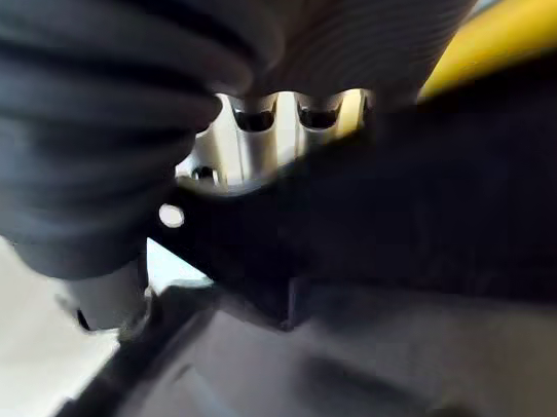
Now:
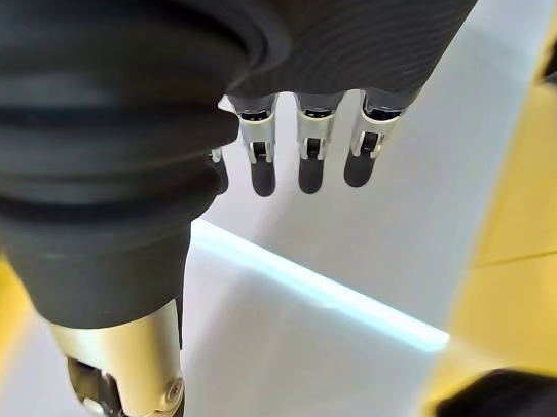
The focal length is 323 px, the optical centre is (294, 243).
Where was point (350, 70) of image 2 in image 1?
on the gripper
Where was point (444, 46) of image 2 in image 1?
on the gripper
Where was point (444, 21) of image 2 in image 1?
on the gripper
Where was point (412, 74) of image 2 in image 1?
on the gripper
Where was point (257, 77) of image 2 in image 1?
on the gripper
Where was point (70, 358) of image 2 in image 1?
on the gripper
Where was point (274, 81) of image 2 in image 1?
on the gripper
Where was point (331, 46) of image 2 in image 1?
on the gripper
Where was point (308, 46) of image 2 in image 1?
on the gripper
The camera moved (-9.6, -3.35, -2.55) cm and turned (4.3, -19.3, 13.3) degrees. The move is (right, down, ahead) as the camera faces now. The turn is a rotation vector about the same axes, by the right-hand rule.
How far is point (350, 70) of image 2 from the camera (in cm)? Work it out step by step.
Match in image 1: it moves with the camera, so can't triangulate
Depth: about 8.2 cm
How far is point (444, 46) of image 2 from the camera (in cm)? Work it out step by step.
Match in image 1: it moves with the camera, so can't triangulate
Depth: about 8.0 cm
